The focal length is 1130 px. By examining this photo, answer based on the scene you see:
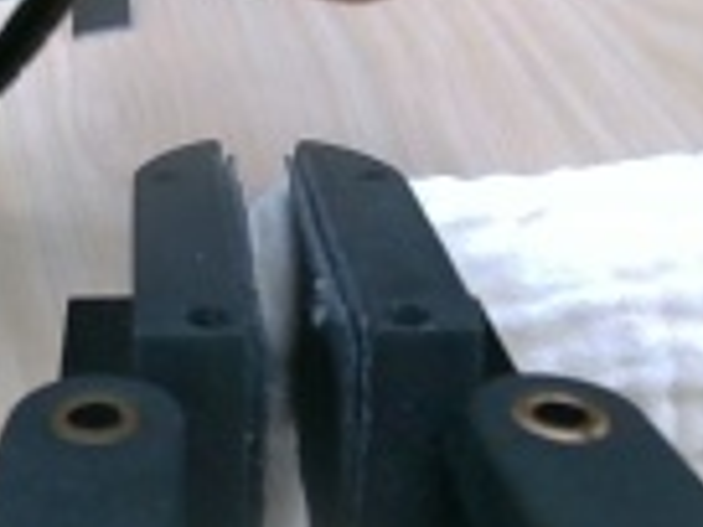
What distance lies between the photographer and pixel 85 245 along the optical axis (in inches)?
12.38

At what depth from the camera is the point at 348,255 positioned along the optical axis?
0.088 m

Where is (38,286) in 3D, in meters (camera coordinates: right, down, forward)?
(-0.088, 0.007, 0.306)

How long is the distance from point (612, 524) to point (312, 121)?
0.934ft

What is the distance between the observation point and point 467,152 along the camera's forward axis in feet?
1.078

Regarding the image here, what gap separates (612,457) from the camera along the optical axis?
0.070 meters

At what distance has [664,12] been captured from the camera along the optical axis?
0.360 meters

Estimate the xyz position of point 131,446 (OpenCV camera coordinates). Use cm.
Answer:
(-1.3, 1.1, 6.7)

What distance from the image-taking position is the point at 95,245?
12.36 inches

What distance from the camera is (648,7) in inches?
14.31

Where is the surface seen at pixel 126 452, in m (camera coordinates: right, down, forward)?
(-0.013, 0.011, 0.066)

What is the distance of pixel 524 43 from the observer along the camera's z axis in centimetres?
35.6

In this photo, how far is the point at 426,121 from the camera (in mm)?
338
